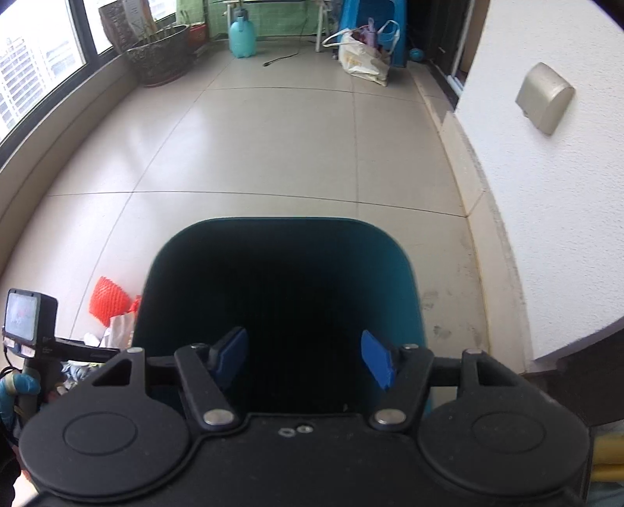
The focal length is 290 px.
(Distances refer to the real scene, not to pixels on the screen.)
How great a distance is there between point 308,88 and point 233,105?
0.28 meters

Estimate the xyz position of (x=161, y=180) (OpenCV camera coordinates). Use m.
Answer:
(-0.396, -0.230, 0.680)

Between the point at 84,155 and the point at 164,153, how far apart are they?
0.40 m

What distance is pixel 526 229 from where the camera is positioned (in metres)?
0.41

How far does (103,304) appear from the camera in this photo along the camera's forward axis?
0.46m

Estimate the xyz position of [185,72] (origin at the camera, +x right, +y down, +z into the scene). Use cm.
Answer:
(-58.2, -90.7, 104.2)

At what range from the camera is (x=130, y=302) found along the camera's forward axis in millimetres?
483

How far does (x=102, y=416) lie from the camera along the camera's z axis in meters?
0.05

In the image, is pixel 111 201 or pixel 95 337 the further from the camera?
pixel 111 201

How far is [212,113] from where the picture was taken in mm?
838

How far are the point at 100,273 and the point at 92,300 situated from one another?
4.05 inches

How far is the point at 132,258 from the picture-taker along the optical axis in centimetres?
56.3

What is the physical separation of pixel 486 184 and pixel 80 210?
1.06 m

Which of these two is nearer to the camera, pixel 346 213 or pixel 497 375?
pixel 497 375

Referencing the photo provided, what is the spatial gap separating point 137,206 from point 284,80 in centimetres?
73.9

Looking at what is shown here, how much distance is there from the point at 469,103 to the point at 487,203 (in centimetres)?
31.3

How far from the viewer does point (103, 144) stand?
0.79 meters

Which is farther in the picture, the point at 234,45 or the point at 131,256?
the point at 234,45

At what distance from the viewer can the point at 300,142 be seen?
29.63 inches

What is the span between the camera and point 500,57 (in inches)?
16.29

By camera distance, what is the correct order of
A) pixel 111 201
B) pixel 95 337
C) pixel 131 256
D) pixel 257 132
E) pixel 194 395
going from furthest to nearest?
pixel 257 132, pixel 111 201, pixel 131 256, pixel 95 337, pixel 194 395

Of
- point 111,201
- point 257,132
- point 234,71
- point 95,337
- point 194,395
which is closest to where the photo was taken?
point 194,395

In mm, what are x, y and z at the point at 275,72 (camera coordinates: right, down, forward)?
(-141, -802, 1001)
